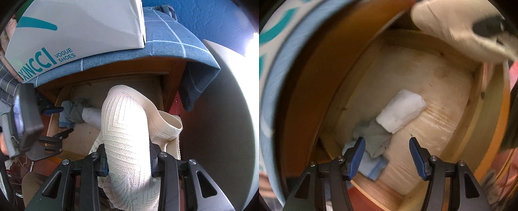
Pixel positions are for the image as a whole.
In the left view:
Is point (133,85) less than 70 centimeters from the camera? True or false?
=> True
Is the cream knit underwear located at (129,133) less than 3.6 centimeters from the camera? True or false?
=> False
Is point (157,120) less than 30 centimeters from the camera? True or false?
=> True
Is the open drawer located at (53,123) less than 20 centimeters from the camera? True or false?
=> False
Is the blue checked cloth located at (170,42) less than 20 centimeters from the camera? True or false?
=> True
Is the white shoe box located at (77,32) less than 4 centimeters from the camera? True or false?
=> False
